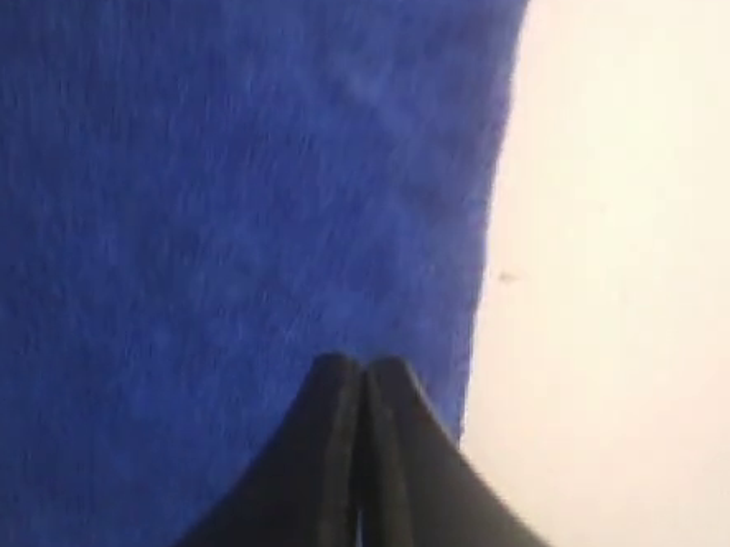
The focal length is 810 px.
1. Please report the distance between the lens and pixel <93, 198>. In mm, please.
Pixel <93, 198> sits about 155 mm away.
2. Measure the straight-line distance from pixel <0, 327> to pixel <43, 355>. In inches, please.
I get 0.4 in.
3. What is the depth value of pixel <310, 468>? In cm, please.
Depth: 8.7 cm.
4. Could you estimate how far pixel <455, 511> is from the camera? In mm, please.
Depth: 80 mm.
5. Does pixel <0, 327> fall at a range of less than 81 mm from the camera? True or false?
false
